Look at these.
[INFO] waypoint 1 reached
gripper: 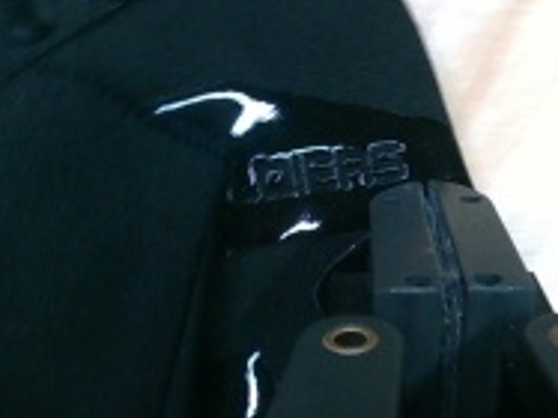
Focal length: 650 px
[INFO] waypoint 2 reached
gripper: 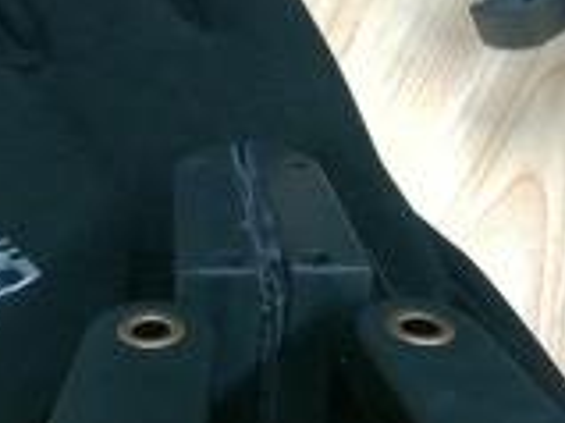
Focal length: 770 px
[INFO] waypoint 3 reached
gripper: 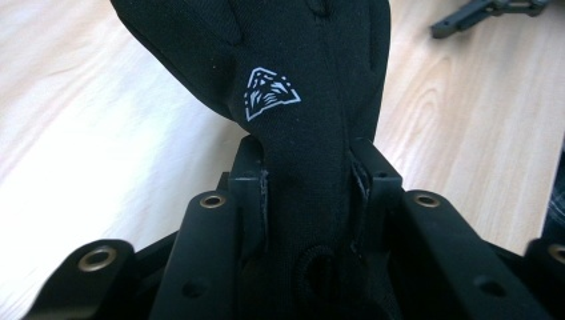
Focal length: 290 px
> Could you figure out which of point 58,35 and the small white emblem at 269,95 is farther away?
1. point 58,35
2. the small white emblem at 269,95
1
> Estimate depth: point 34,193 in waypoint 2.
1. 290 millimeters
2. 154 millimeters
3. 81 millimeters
2
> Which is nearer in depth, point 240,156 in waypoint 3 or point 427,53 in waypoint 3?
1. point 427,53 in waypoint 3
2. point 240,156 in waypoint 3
2
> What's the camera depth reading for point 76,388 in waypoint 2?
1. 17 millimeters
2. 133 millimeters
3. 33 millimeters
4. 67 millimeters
4
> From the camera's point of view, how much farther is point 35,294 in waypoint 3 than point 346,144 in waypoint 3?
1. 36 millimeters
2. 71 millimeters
2
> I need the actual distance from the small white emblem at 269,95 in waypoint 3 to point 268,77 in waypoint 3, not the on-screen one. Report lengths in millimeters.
6 millimeters
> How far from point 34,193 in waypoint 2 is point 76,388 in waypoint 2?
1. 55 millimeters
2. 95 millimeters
2
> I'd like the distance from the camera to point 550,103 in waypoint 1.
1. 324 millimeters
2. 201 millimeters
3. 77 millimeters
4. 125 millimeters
4
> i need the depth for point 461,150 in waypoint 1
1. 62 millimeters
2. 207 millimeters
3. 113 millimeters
3
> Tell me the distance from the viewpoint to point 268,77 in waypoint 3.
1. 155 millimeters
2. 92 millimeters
2
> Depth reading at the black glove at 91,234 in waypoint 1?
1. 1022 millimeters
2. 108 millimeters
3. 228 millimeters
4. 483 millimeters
2
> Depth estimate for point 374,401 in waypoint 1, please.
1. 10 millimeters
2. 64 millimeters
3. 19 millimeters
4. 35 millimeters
2
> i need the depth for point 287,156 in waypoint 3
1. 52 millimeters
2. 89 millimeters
2
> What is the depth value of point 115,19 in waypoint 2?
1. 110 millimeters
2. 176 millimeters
2
